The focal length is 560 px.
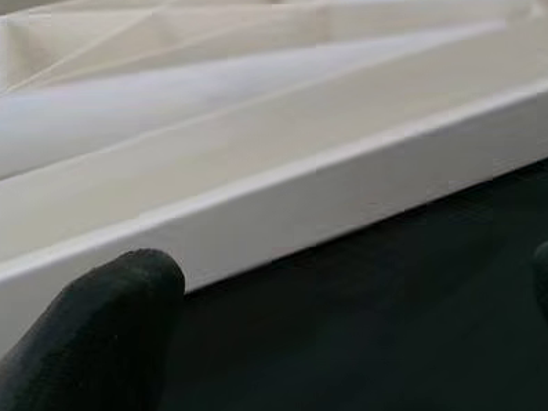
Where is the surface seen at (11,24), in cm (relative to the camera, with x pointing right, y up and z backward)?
(-13.4, 9.4, -30.1)

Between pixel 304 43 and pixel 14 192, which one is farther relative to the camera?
pixel 304 43

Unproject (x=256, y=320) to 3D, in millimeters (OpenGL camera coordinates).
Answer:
(-5, -37, -185)

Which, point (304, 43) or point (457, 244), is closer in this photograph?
point (457, 244)

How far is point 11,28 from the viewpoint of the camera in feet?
0.98

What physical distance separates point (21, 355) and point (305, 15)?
0.23 m

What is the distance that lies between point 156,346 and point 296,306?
10.4 cm

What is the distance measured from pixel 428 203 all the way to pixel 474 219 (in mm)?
18

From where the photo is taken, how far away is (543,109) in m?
0.20

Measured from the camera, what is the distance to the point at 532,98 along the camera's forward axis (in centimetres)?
19.2

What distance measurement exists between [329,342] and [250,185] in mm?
55

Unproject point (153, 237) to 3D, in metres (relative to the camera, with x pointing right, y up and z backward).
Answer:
(-0.036, -0.010, -0.178)

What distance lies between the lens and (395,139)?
0.18 m

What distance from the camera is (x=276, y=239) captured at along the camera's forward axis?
194 mm

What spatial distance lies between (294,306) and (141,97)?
95mm

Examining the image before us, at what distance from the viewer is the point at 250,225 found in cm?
18.6

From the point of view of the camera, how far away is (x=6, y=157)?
0.20 meters

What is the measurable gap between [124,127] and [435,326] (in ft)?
0.43

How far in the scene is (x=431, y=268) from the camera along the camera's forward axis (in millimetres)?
190

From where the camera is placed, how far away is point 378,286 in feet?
0.62
